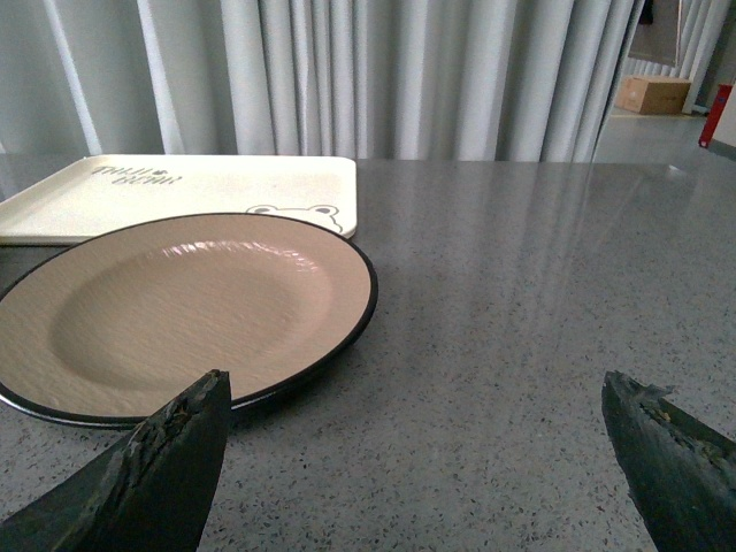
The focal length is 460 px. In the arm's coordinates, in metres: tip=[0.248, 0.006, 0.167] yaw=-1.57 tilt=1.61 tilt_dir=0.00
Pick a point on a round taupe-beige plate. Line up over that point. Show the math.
Round taupe-beige plate: at (119, 322)
Where the gripper would land: below the picture
Gap right in the picture ~ -0.173 m
Gap up in the picture ~ 0.170 m
Picture right, in the arm's axes = (cos(yaw), sin(yaw)) = (cos(-1.57), sin(-1.57)) = (0.001, -1.000)
Picture up, in the arm's axes = (-sin(yaw), cos(yaw)) = (1.000, 0.001)
Move = gap right * picture right + gap up * picture up = -0.173 * (0.001, -1.000) + 0.170 * (1.000, 0.001) = (0.170, 0.173) m
New position = tip + move = (0.248, 0.006) + (0.170, 0.173) = (0.418, 0.179) m
Distance to move = sqrt(0.170**2 + 0.173**2) = 0.243 m
Lined up to begin with (within 0.02 m)? 0.243 >= 0.02, so no
